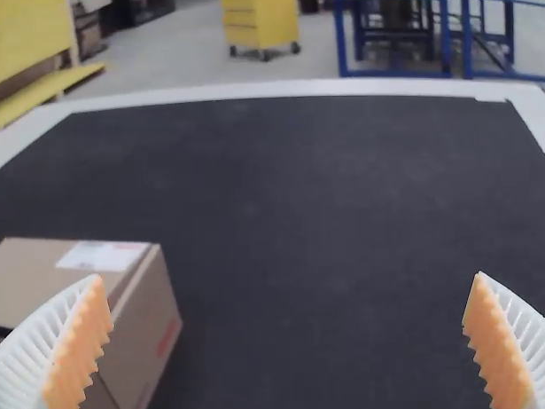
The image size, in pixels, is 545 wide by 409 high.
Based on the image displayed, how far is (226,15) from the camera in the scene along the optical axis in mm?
4119

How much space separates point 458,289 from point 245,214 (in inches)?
10.77

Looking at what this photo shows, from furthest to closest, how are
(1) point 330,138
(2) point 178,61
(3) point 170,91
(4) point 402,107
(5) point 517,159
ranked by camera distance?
(2) point 178,61
(3) point 170,91
(4) point 402,107
(1) point 330,138
(5) point 517,159

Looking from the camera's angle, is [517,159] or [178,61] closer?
[517,159]

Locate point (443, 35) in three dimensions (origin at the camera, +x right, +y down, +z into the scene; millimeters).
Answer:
(1058, -1063, 2708)

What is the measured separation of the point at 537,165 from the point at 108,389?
2.060 feet

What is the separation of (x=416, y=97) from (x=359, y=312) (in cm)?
63.5

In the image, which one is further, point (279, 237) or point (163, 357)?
point (279, 237)

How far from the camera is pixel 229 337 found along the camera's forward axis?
1.331 feet

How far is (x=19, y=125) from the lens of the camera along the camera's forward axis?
45.57 inches

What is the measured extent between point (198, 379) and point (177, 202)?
31.3cm

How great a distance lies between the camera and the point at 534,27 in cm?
451.7

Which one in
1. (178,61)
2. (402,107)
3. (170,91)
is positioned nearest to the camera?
(402,107)

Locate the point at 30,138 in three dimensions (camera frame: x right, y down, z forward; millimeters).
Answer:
(-578, -159, 1019)

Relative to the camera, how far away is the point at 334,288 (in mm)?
449

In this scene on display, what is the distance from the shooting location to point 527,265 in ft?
1.423

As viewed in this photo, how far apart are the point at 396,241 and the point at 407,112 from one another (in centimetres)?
42.0

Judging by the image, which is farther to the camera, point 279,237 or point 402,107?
point 402,107

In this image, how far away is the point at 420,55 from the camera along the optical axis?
363.1 cm

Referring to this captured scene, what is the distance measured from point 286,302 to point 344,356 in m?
0.087

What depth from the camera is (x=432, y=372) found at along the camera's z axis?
0.342m

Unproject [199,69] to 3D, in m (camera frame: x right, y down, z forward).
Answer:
(-0.631, -1.168, 4.055)

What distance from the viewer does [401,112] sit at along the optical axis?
85.4cm
